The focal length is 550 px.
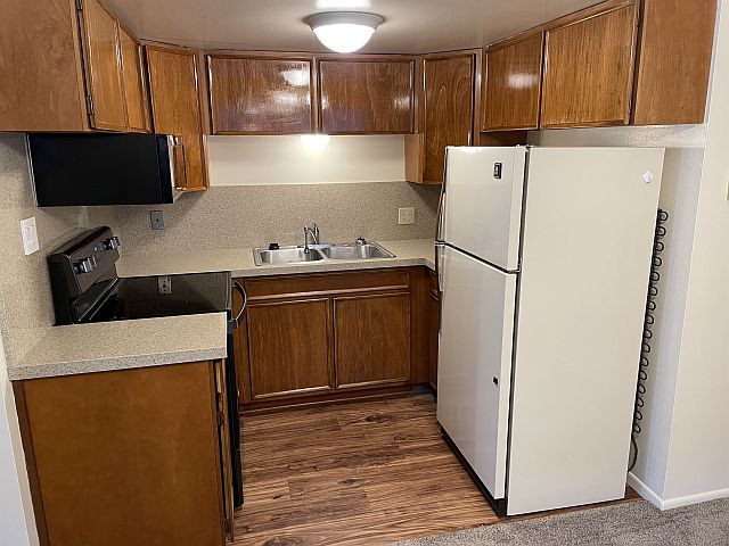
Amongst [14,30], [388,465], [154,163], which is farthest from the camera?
[388,465]

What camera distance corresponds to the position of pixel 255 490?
2514 mm

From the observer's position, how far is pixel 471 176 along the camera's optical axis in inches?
91.9

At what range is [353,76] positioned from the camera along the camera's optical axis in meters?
3.18

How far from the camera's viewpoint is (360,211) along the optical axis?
3646mm

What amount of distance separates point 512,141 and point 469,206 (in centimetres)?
118

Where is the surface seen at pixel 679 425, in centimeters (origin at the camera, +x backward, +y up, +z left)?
(-226, -63, -129)

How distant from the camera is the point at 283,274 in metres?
3.02

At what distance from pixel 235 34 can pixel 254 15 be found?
40 cm

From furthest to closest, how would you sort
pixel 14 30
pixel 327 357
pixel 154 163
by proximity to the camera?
1. pixel 327 357
2. pixel 154 163
3. pixel 14 30

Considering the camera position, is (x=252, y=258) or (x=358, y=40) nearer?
(x=358, y=40)

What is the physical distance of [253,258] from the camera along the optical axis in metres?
3.23

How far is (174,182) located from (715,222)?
216 centimetres

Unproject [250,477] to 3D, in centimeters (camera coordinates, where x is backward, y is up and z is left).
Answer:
(-262, -97, 54)

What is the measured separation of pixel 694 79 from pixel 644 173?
1.16 ft

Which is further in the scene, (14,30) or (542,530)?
(542,530)

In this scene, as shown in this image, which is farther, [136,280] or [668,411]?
[136,280]

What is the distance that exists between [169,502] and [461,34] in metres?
2.42

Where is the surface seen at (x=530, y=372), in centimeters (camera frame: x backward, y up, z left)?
(-217, -39, -65)

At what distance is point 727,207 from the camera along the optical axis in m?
2.06

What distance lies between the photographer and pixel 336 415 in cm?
321

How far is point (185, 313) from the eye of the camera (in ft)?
7.15

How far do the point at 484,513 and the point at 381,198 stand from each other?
6.72 feet
